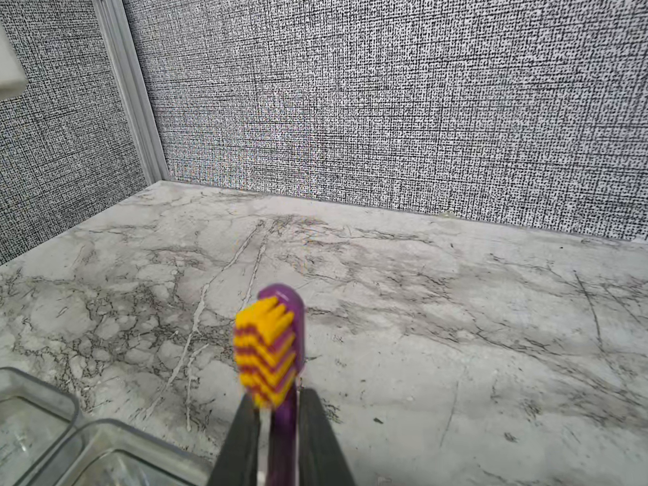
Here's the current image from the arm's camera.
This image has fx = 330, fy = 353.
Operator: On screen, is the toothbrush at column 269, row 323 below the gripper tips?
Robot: no
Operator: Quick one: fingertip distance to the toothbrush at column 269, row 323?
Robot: 0.033 m
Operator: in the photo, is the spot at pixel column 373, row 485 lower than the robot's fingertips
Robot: yes
